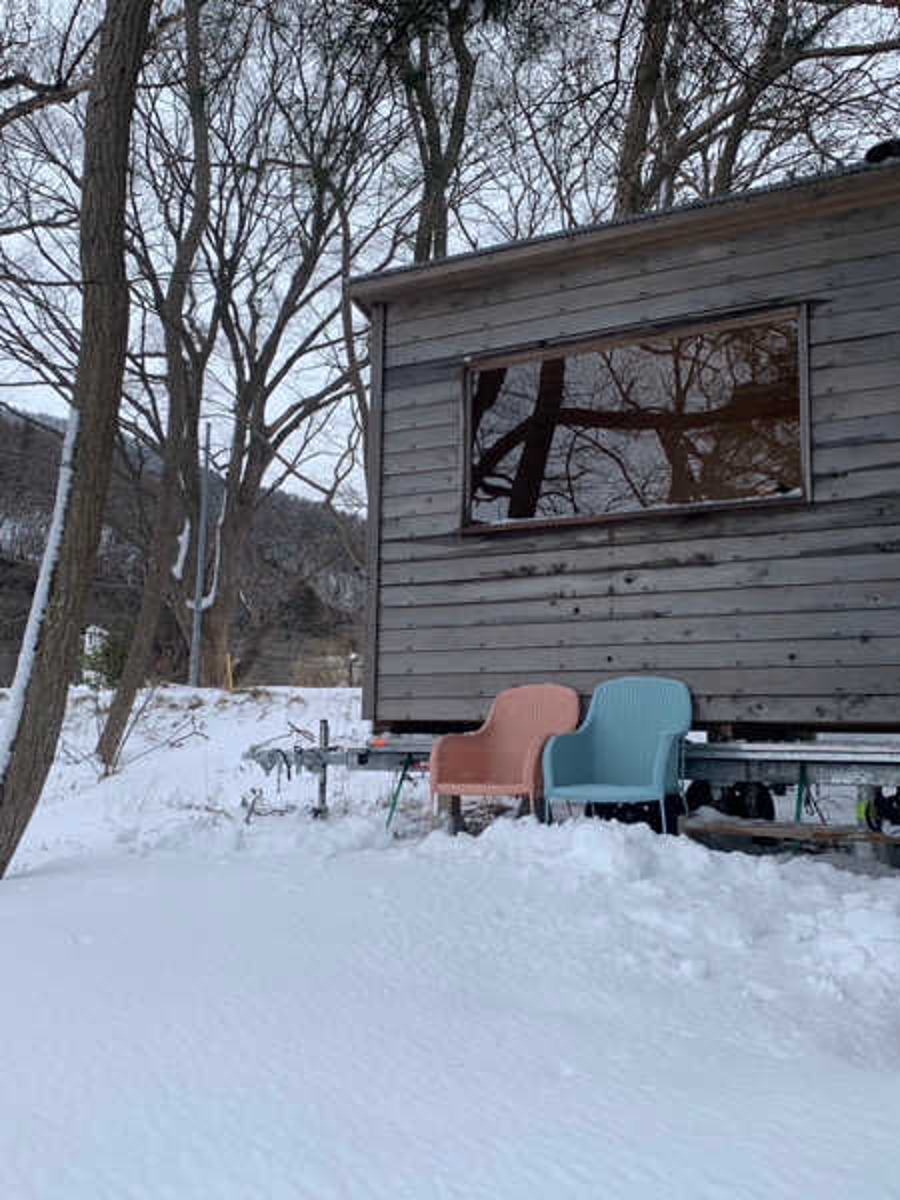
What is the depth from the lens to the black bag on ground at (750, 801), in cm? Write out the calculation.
Edge pixels: (717, 799), (775, 804)
True size across the line of sight ≈ 30.9 cm
Size in pixels = √((775 - 717)² + (804 - 799)²) = 58 px
Focal length ≈ 1100 px
Depth = focal length · true size / size in pixels = 1100 · 30.9 / 58 = 586.0 cm
